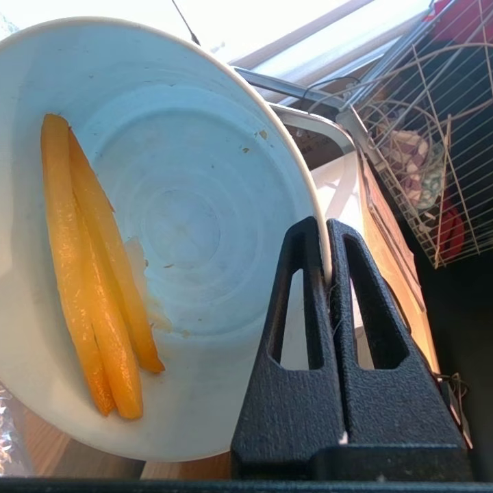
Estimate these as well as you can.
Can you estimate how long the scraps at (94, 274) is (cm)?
~10.3 cm
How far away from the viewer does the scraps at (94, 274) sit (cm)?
~14.9 cm
